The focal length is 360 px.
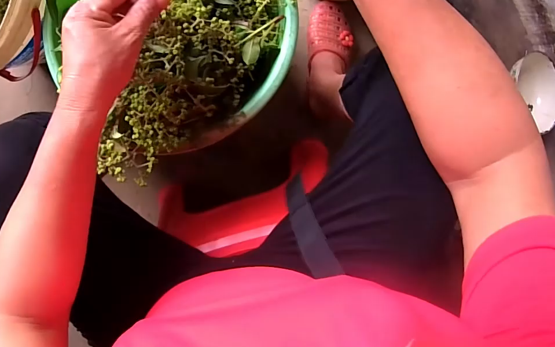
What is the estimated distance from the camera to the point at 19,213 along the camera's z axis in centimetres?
23.3

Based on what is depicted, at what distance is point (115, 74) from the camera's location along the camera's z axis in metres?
0.249

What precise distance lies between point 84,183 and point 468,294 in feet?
1.009

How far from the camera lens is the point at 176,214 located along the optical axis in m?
0.637

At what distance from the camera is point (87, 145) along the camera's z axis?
0.832 ft

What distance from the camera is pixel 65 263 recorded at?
252mm

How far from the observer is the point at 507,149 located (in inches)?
8.60

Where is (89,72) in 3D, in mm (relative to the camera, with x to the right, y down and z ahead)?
(-139, -79, 233)

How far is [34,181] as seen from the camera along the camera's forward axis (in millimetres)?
236

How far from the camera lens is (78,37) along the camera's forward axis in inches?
9.07

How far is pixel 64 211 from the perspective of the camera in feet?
0.805

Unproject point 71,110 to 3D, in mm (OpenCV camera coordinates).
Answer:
(-156, -51, 238)

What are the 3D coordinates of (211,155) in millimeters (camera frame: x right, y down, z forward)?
(-151, -41, 805)
